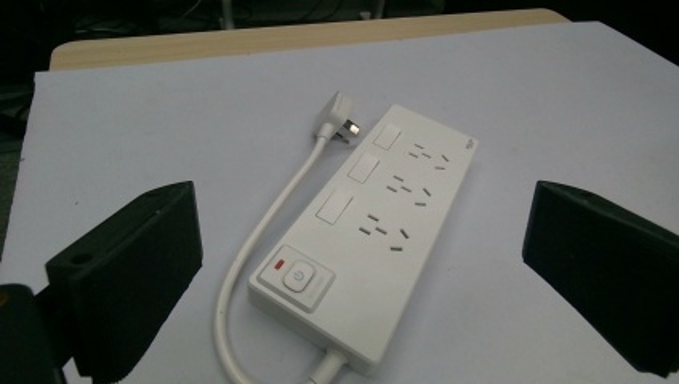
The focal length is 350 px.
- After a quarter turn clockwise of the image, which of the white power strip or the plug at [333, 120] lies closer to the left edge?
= the white power strip
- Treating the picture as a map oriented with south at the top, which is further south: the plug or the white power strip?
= the plug
